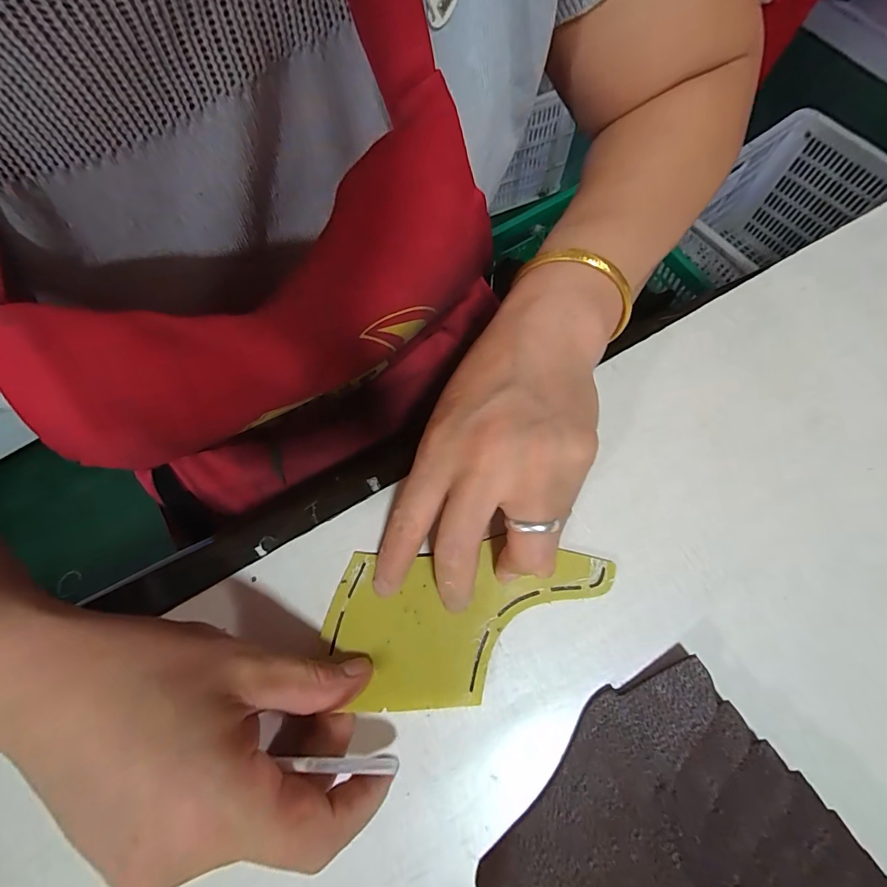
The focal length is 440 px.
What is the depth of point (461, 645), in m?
0.214
